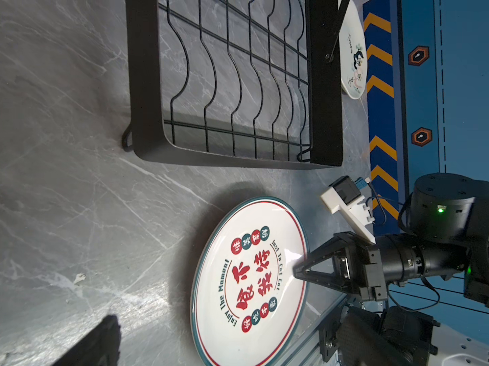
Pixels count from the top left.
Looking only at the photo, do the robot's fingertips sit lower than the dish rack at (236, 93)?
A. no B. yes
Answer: B
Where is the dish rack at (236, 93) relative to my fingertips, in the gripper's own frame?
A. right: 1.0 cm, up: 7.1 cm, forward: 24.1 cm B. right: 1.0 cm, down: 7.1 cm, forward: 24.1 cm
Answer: A
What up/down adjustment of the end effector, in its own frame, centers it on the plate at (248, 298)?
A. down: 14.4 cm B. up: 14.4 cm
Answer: A
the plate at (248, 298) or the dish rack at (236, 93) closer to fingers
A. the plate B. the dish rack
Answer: A
